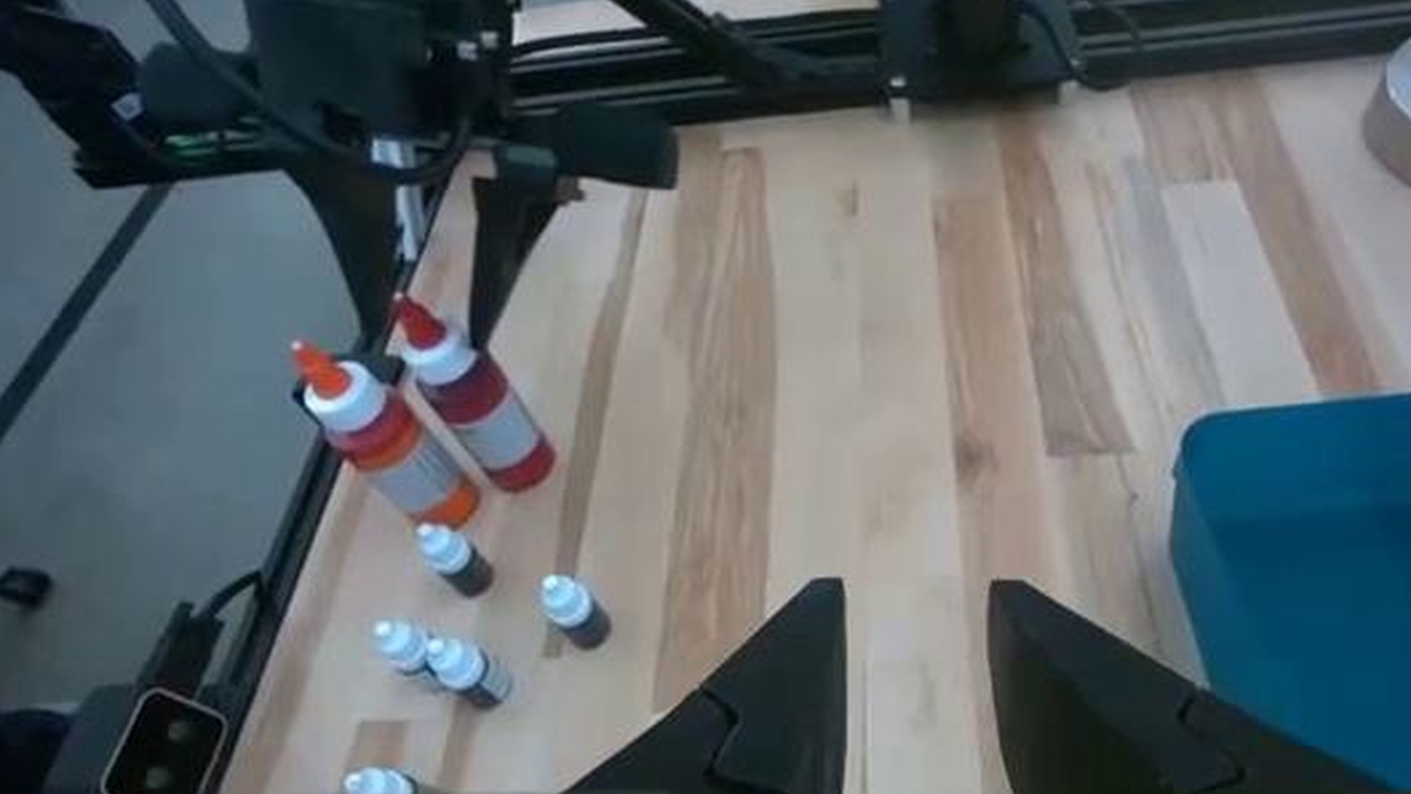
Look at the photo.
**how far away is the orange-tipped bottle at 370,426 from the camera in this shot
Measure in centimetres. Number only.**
36.0

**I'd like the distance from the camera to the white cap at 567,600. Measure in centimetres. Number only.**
35.2

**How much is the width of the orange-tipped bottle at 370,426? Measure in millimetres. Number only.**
34

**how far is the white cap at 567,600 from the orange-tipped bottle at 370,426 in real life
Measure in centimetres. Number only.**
11.1

